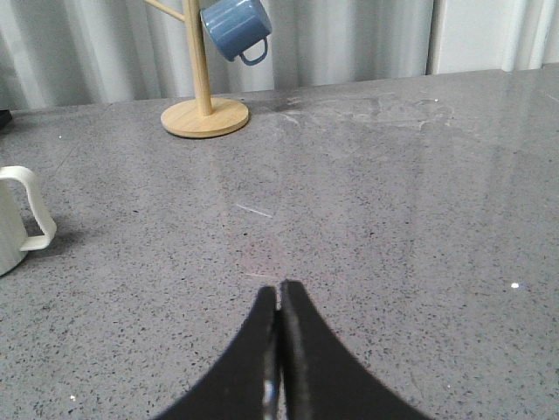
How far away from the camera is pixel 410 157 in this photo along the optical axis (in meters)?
0.499

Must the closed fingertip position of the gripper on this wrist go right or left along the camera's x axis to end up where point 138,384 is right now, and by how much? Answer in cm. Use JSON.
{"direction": "left", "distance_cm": 8.8}

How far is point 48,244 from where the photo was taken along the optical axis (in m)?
0.397

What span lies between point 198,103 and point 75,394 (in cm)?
43.0

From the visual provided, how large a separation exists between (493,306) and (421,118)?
349mm

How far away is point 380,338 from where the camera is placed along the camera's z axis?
286mm

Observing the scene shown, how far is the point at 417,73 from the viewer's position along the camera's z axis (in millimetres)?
755

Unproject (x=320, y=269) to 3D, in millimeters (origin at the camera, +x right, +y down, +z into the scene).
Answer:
(35, 55, 345)

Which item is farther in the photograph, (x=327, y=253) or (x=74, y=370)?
(x=327, y=253)

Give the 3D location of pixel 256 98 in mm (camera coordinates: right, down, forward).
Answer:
(-34, -167, 708)

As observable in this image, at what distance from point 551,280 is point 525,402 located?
11.5cm

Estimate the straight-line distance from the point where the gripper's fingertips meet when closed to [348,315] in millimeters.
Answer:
199

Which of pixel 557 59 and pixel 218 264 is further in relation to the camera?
pixel 557 59

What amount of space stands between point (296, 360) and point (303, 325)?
1.1 cm

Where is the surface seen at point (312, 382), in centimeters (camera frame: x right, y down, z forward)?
(0.6, 2.9, 7.0)

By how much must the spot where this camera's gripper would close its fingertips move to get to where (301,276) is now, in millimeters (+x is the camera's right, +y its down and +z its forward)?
(17, 28, 223)

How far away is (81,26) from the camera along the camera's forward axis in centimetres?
68.1

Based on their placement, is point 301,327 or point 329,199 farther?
point 329,199

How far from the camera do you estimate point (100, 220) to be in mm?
426

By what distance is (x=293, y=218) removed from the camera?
0.408 meters

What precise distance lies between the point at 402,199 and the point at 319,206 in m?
0.082

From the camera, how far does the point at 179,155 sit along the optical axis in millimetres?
542

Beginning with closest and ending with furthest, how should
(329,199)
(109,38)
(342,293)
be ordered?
(342,293)
(329,199)
(109,38)

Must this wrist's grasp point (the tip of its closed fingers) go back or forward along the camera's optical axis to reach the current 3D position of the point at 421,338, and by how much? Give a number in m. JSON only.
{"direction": "forward", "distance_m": 0.167}

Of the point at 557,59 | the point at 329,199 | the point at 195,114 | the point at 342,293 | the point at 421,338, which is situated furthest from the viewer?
the point at 557,59

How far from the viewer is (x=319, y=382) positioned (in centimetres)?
7.0

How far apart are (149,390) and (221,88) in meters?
0.581
